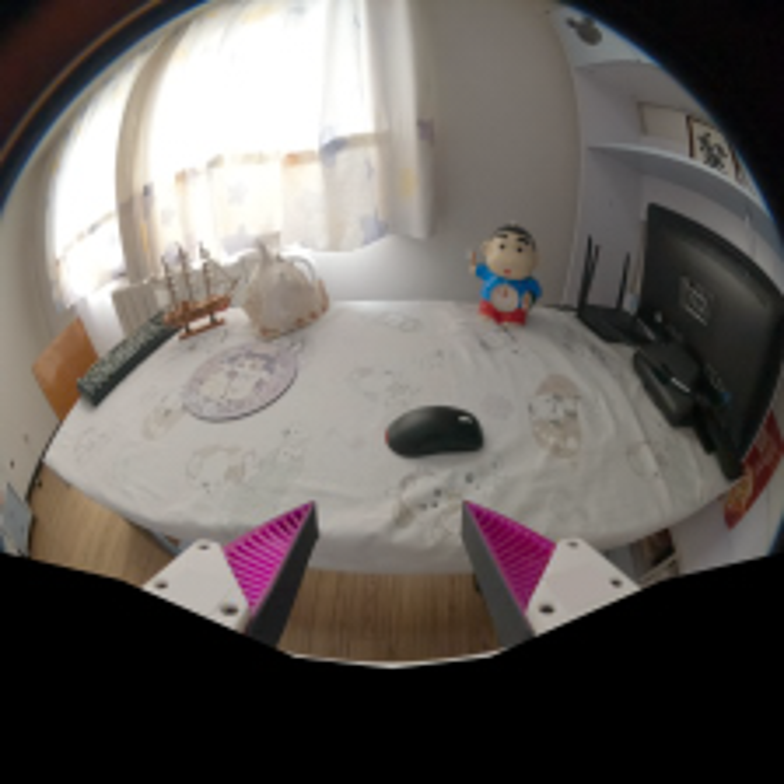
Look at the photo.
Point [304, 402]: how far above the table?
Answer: 0.0 cm
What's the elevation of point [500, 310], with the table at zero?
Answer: 3.3 cm
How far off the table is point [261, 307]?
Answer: 6.1 cm
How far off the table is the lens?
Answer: 30.8 cm
